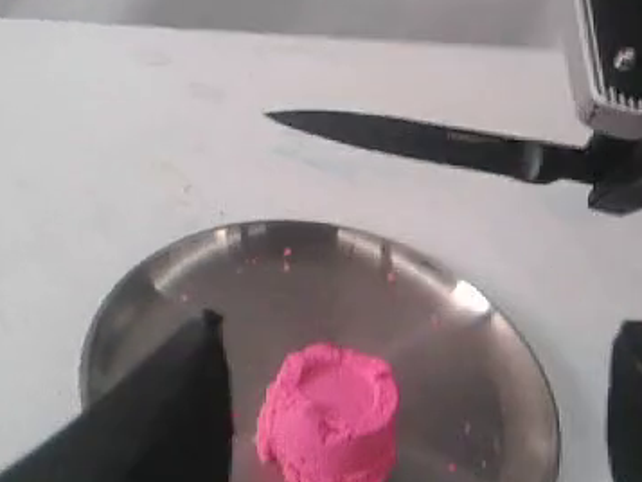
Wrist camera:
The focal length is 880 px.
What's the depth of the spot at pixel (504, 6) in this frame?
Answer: approx. 977 mm
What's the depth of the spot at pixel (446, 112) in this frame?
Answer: approx. 796 mm
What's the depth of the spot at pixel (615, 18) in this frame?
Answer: approx. 266 mm
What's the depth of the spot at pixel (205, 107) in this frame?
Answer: approx. 703 mm
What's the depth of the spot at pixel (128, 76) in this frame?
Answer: approx. 709 mm
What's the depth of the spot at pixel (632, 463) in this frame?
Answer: approx. 112 mm
